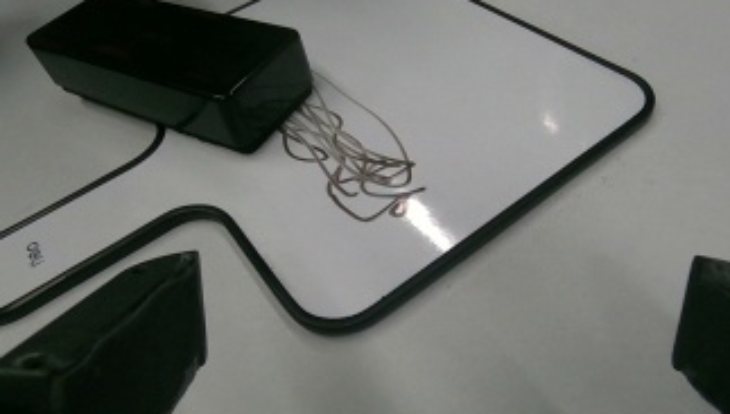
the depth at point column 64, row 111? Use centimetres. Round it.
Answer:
~25 centimetres
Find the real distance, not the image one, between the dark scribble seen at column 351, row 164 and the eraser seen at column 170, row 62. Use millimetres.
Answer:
~82 millimetres
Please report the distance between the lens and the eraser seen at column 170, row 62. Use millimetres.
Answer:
~198 millimetres
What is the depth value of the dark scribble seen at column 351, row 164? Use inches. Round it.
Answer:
~7 inches
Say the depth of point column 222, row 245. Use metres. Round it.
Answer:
~0.18 metres
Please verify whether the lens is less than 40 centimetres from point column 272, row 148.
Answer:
yes
